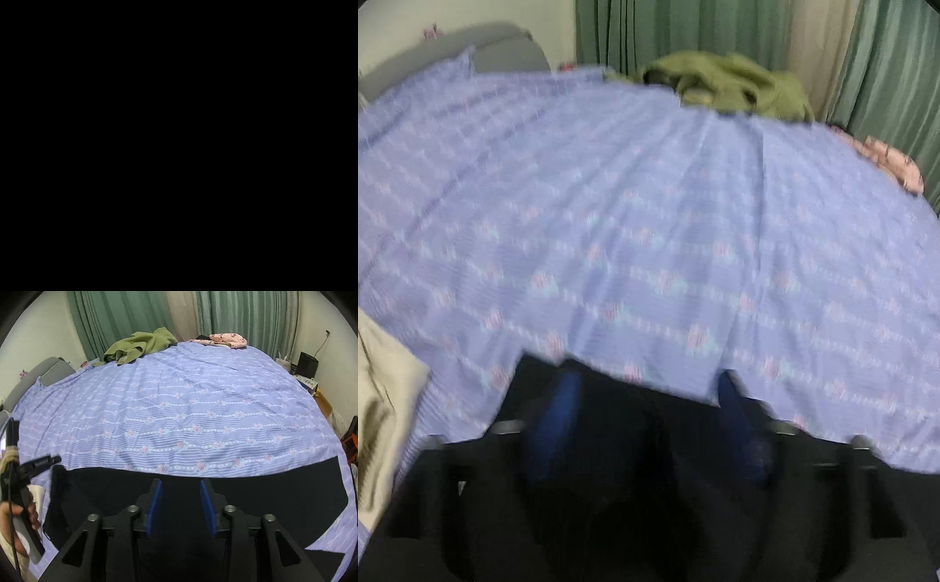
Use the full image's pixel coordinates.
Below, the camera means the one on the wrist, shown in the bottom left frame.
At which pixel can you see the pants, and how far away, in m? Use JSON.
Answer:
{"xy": [257, 492], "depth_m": 0.240}

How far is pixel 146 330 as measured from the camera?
1.321 metres

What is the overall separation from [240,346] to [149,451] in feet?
3.315

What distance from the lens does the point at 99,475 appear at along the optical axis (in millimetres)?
283

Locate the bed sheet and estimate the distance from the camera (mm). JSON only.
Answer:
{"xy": [179, 398], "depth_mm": 418}

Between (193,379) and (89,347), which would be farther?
(89,347)

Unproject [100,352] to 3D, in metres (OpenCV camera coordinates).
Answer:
(-1.198, -1.373, 1.443)

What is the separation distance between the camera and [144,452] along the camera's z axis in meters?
0.321

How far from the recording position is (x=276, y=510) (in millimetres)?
212

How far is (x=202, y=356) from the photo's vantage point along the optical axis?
25.59 inches

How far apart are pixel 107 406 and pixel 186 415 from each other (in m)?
0.301

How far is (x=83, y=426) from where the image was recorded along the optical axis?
40.6 centimetres

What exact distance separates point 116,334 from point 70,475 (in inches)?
78.41

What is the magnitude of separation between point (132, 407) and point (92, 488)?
272mm

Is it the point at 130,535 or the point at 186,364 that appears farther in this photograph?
the point at 186,364

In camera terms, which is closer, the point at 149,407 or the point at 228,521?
the point at 228,521

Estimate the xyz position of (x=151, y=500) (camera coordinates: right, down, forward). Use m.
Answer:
(-0.020, 0.037, 0.086)

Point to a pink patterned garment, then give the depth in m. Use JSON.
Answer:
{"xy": [228, 339], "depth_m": 0.779}

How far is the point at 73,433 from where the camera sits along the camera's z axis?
396 millimetres

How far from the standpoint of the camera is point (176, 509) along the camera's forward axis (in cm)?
23.5
